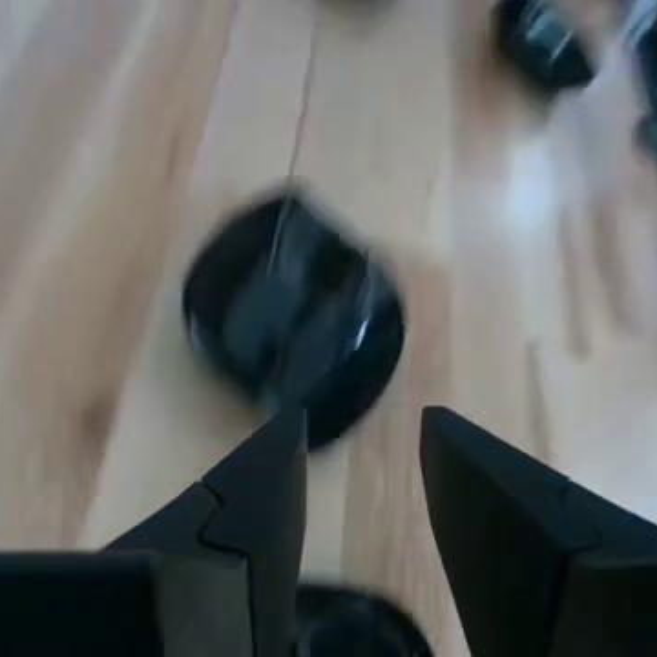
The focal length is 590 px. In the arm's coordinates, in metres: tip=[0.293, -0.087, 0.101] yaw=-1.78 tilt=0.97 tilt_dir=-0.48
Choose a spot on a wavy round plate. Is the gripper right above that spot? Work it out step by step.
Wavy round plate: pixel (294, 320)
Spot straight below the gripper: (230, 558)
Error right in the image: about 0.007 m
Error up in the image: about 0.071 m
Image right, in the arm's axes = (cos(yaw), sin(yaw)) = (cos(-1.78), sin(-1.78)) = (-0.208, -0.978)
Image up, in the arm's axes = (-sin(yaw), cos(yaw)) = (0.978, -0.208)
Move = error right * image right + error up * image up = 0.007 * (-0.208, -0.978) + 0.071 * (0.978, -0.208) = (0.068, -0.022) m
New position = tip + move = (0.293, -0.087) + (0.068, -0.022) = (0.361, -0.109) m
Length of the move = sqrt(0.068^2 + (-0.022)^2) = 0.071 m
Lined up (within 0.02 m)? 0.071 >= 0.02, so no
